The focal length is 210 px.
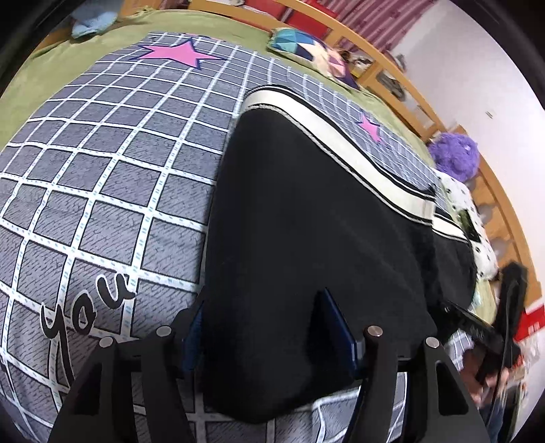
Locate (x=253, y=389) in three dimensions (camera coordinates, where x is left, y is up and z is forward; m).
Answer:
(0.007, -0.068, 0.075)

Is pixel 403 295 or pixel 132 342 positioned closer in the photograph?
pixel 132 342

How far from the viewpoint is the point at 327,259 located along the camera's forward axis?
0.133 metres

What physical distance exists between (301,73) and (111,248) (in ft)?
1.630

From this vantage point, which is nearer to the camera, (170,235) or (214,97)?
(170,235)

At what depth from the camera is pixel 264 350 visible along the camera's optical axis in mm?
85

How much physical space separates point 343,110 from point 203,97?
1.138 ft

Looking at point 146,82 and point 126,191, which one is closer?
point 126,191

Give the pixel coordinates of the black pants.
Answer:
(306,211)

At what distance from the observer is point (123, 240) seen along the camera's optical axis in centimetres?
9.8

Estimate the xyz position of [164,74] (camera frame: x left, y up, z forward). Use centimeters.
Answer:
(13.7, 21.1, 18.6)

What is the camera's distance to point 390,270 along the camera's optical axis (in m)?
0.177

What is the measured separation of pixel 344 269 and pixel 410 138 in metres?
1.162

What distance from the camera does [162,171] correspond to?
131 millimetres

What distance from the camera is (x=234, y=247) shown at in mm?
104

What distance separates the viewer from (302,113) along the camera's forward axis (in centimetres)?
16.5

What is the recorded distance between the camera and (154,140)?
13.9 cm

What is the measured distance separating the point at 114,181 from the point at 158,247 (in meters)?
0.058
